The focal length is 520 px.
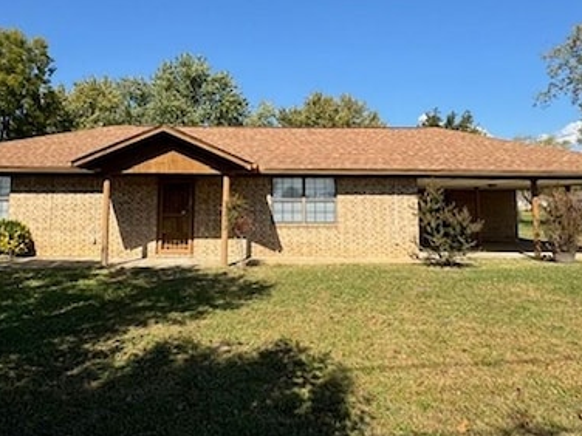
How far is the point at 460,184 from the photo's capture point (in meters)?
18.1

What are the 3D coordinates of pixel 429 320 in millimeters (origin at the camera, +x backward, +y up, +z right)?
(-7954, -1487, 2029)

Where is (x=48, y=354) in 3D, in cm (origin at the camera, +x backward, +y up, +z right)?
(-618, -160, -286)

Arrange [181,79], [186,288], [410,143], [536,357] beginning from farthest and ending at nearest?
[181,79]
[410,143]
[186,288]
[536,357]

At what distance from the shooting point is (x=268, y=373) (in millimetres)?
5686

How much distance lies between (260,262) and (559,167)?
9258mm

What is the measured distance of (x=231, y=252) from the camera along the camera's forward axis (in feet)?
50.8

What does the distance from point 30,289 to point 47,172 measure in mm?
5750

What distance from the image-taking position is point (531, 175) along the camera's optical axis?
606 inches

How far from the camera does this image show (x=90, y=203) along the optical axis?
50.2 ft

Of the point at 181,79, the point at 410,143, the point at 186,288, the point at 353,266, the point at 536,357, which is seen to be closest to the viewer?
the point at 536,357

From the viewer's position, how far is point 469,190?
21.8 metres

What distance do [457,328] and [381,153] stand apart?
9.75m

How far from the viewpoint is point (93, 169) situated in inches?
539

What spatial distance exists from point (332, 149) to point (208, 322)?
1032 centimetres

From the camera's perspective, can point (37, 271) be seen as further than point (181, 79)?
No

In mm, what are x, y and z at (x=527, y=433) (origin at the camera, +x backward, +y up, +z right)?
(-4457, -1711, 1885)

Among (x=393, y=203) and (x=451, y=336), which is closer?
(x=451, y=336)

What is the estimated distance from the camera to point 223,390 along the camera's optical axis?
5.19 metres

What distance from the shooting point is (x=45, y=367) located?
5758 mm

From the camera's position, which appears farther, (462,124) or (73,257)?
(462,124)

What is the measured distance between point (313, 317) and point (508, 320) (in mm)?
2862

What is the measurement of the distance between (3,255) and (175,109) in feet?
78.2
